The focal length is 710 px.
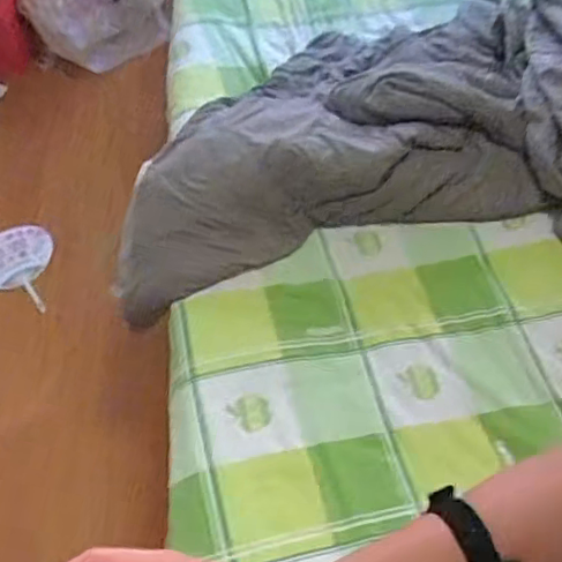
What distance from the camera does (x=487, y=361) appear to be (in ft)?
4.065

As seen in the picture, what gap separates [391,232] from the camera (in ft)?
4.627

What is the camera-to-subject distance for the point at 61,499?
1812mm

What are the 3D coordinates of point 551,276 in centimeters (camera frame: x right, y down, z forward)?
(51.2, -0.8, 133.4)

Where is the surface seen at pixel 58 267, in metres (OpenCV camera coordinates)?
(-0.649, -0.038, 2.121)

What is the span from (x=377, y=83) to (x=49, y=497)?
50.15 inches

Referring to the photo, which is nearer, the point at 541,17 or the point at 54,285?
the point at 541,17

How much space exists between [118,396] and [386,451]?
113.2 cm

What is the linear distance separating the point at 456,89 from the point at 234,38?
628mm

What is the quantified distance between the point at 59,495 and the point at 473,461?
1143 millimetres

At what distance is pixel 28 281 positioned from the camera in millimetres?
2054

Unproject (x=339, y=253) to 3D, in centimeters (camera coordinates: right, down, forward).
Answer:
(11.5, -5.2, 138.4)

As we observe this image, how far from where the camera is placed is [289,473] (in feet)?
3.627

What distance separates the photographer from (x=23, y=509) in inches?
67.63

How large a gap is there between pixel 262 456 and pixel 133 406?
1051mm

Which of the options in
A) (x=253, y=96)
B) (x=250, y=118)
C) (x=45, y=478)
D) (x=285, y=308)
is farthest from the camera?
(x=45, y=478)

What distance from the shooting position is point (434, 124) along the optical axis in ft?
4.729

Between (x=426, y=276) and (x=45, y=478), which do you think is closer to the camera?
(x=426, y=276)

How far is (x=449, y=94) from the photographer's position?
1473mm

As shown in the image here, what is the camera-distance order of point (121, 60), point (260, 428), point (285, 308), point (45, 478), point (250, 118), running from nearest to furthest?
1. point (260, 428)
2. point (285, 308)
3. point (250, 118)
4. point (45, 478)
5. point (121, 60)

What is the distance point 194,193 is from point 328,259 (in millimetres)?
280

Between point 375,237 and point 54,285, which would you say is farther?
point 54,285

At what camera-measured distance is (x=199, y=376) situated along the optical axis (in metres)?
1.183
